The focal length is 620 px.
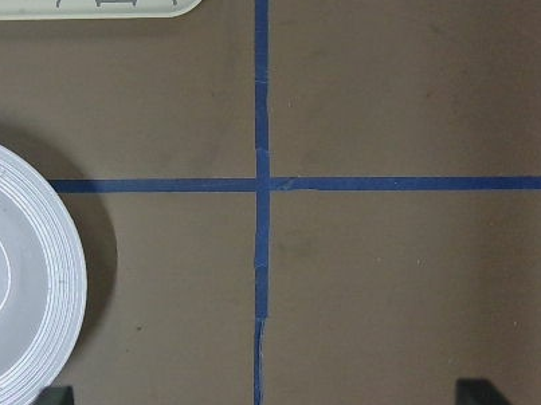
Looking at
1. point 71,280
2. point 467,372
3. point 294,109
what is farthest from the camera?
point 467,372

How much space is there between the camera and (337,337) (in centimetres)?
49.3

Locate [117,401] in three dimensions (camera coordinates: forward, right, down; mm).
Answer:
(483, -118, 154)

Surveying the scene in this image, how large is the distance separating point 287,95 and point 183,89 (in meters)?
0.079

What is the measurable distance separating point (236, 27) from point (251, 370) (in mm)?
262

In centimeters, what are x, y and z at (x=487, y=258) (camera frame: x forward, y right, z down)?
(49.8, 16.6, 4.2)

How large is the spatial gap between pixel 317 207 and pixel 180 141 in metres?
0.115

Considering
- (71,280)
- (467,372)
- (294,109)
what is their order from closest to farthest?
(71,280) < (294,109) < (467,372)

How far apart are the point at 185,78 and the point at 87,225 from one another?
0.440ft

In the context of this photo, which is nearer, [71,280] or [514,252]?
[71,280]

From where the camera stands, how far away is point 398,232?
48.9cm

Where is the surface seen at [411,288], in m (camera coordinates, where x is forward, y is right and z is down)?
(0.495, 0.107, 0.066)

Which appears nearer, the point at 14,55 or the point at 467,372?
the point at 14,55

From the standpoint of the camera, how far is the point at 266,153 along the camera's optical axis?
1.548 feet

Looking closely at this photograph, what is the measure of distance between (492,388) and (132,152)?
0.359 m

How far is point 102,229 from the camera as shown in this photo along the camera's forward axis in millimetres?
466

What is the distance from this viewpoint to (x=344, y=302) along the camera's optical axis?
0.491m

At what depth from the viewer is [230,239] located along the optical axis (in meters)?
0.477

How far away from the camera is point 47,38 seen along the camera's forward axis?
17.53 inches

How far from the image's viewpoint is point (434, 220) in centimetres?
49.0

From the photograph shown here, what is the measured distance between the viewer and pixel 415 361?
1.645 feet

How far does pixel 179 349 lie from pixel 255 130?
17.8 cm
